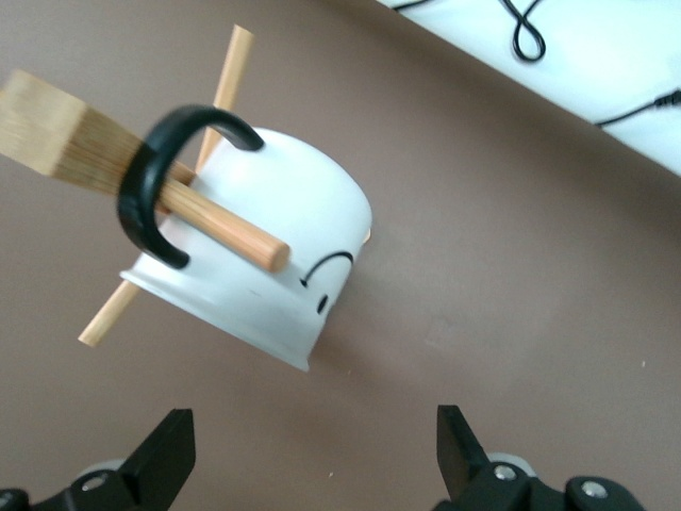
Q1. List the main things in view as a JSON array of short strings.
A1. ["white mug with a black handle", "wooden rack with pegs", "black gripper fingers", "black cable", "brown surface"]

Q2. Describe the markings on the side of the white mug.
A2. The white mug has a black curved line and a small black oval on its side, like part of a simple drawn face.

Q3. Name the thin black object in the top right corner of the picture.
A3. It is a black cable.

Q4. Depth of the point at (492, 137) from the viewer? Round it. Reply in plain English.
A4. 0.46 metres from the camera.

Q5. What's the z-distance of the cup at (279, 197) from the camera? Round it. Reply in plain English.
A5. I'd estimate 0.17 metres.

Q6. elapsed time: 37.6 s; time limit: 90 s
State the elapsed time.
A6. The elapsed time is 37.6 s.

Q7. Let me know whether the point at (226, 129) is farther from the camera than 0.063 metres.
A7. yes

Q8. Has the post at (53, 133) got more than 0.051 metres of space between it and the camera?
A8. yes

